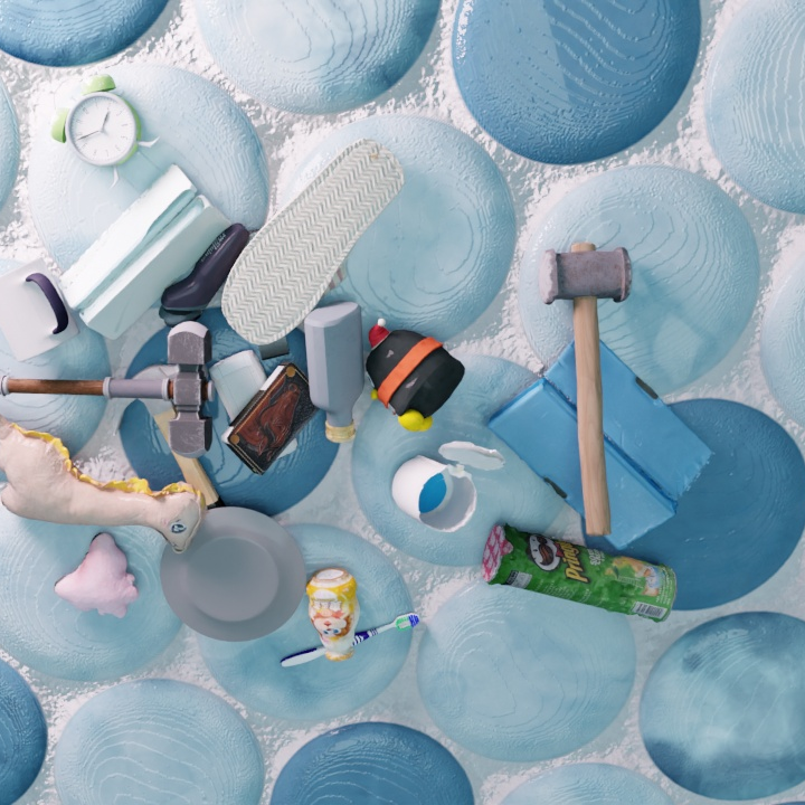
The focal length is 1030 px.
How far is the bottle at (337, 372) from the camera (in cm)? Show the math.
Endpoints: (332, 304), (339, 443)
True span ≈ 16.0 cm
Span in the image = √((339 − 332)² + (443 − 304)²) = 139 px
Distance from the camera = focal length × true span / span in the image = 1030 × 16.0 / 139 = 118.6 cm
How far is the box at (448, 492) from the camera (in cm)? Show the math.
Endpoints: (470, 441), (418, 521)
True span ≈ 10.8 cm
Span in the image = √((470 − 418)² + (521 − 441)²) = 95 px
Distance from the camera = focal length × true span / span in the image = 1030 × 10.8 / 95 = 117.1 cm
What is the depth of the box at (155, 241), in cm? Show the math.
Endpoints: (205, 196), (81, 320)
True span ≈ 20.1 cm
Span in the image = √((205 − 81)² + (320 − 196)²) = 175 px
Distance from the camera = focal length × true span / span in the image = 1030 × 20.1 / 175 = 118.3 cm
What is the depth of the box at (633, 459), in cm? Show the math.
Endpoints: (534, 382), (674, 515)
True span ≈ 22.6 cm
Span in the image = √((674 − 534)² + (515 − 382)²) = 193 px
Distance from the camera = focal length × true span / span in the image = 1030 × 22.6 / 193 = 120.6 cm
